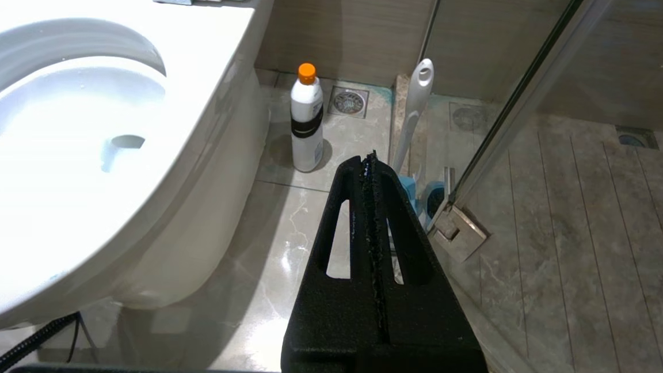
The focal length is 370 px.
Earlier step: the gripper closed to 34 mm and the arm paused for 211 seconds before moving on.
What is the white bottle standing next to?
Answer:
The white bottle is standing on the floor next to the toilet, close to a floor drain.
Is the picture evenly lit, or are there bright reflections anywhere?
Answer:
It isn't even: there are bright reflections on the shiny floor tiles and the white toilet looks very bright.
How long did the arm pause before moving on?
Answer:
The arm paused for 211 seconds.
What's the straight distance from the orange cap @ (x=307, y=74) over to pixel (x=69, y=130) in inches?
Answer:
14.9
Find the distance between pixel (x=134, y=334) and the camera. [inches]
Answer:
25.6
i need the depth for the orange cap @ (x=307, y=74)
[inches]
Answer:
25.0
Looking at this photo, is pixel (x=52, y=85) farther from the camera than pixel (x=242, y=246)?
Answer:
no
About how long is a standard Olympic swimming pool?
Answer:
50 metres
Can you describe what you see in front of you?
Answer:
I'm looking down at a tiled bathroom floor, with a white toilet on the left and a glass shower enclosure on the right. Between them are a white bottle and a tall white handle near the glass. My black gripper reaches into the view from the bottom.
